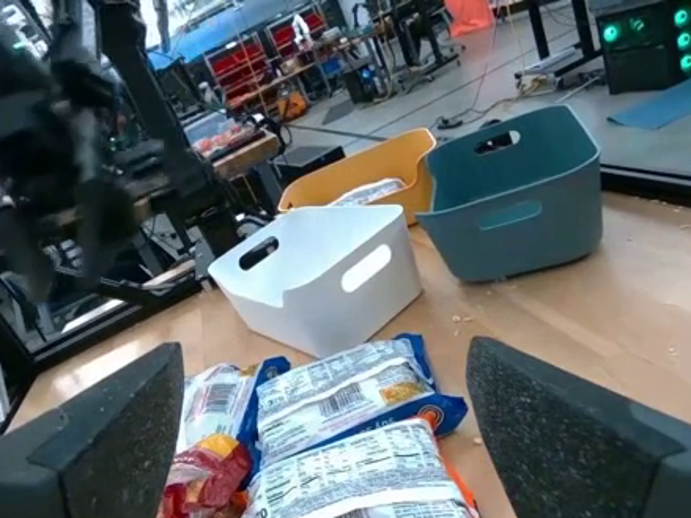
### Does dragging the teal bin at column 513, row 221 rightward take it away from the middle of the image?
Yes

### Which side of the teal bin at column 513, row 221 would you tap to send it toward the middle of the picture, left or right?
Right

